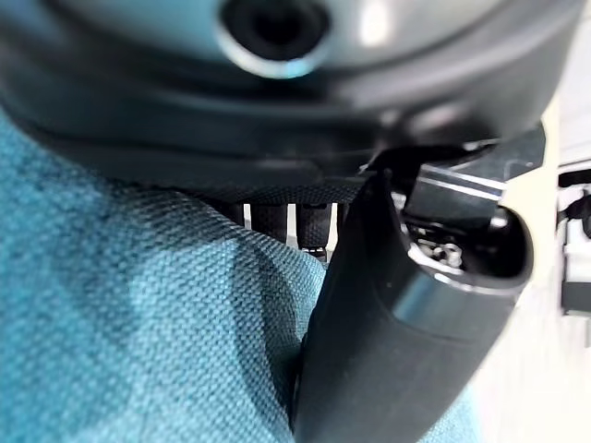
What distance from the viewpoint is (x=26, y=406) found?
49mm

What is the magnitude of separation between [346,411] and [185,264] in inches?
2.31

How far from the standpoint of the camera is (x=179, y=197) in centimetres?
7.9

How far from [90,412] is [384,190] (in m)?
0.08

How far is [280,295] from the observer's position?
0.09 meters

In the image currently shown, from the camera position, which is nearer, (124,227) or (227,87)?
(227,87)

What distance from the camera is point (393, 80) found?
49 millimetres

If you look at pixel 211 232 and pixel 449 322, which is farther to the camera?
pixel 211 232

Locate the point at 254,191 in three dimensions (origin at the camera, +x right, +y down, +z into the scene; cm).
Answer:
(-1.5, -1.2, 7.9)

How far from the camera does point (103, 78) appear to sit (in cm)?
4.7

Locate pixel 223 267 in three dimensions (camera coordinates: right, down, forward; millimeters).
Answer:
(-25, 10, 81)

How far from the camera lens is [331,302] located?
74 millimetres

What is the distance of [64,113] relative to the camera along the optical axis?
52 millimetres

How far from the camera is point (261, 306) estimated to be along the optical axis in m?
0.08

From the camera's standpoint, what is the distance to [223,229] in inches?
3.27

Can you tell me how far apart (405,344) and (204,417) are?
53 millimetres

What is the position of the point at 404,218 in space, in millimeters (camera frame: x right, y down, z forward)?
(22, -3, 65)

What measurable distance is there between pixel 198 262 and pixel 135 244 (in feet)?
0.05

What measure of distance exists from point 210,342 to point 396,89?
0.07 meters

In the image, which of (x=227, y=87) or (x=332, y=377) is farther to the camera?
(x=332, y=377)

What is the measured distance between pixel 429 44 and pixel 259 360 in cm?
8.4
